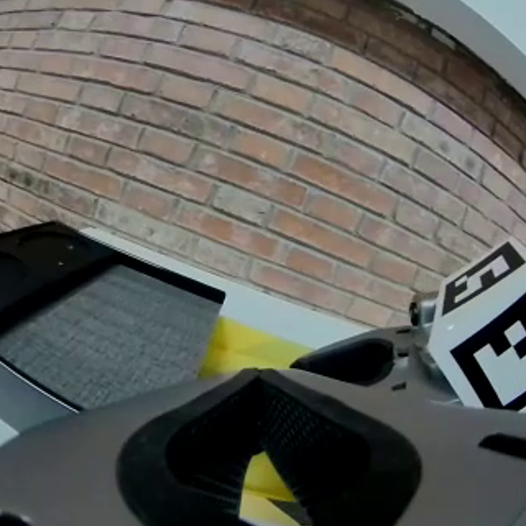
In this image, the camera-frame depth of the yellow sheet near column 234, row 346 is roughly 31 centimeters.
